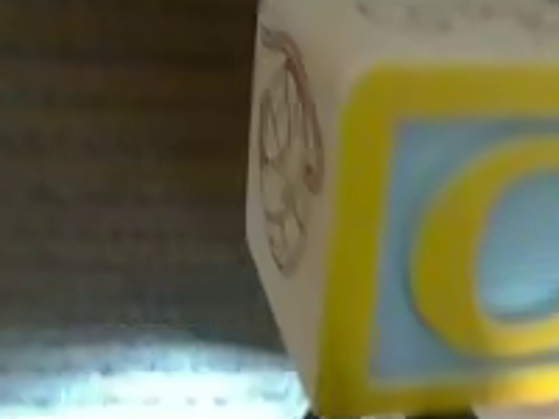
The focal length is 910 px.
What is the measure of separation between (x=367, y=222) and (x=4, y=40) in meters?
0.040

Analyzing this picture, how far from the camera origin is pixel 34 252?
0.094 metres

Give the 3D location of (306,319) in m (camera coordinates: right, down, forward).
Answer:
(0.002, 0.008, 0.072)

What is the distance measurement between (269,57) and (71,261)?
0.102 ft

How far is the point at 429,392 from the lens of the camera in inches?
2.82

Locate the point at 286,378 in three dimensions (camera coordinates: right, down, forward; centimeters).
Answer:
(0.1, 1.9, 10.7)

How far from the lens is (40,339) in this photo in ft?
0.324

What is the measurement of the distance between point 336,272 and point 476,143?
1.4 centimetres

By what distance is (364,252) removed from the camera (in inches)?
2.61

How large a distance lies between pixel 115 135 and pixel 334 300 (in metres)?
0.034

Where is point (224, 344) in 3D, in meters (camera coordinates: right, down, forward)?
(-0.006, 0.015, 0.104)

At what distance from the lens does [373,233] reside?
0.066m

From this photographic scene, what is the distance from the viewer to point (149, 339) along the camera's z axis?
10.1cm

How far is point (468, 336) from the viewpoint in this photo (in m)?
0.070

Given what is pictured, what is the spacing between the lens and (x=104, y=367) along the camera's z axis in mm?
102

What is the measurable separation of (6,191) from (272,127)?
2.8 centimetres

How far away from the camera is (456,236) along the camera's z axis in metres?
0.067
